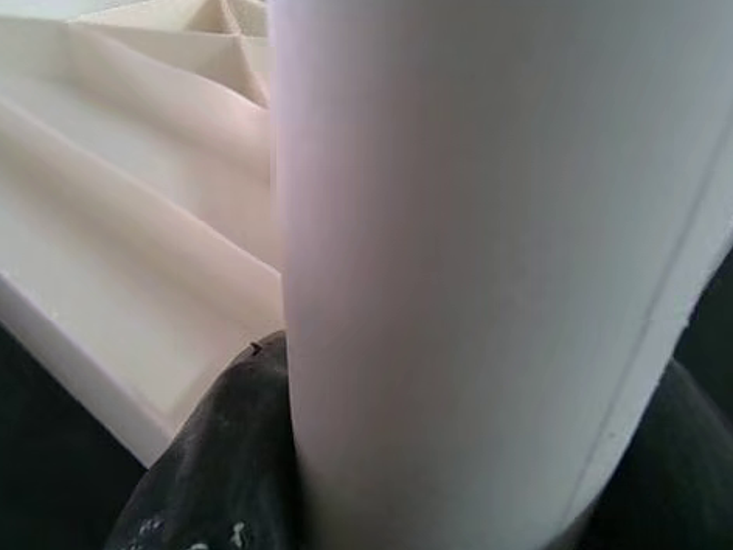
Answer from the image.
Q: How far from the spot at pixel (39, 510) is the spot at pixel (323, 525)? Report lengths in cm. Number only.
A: 11.2
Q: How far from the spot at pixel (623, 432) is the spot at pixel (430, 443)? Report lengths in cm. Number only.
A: 1.9
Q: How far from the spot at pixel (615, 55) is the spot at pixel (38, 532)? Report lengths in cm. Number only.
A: 15.3
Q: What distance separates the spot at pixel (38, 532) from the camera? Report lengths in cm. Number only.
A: 14.2
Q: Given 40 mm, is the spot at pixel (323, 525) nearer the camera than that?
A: no
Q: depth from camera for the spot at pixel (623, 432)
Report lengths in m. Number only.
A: 0.058
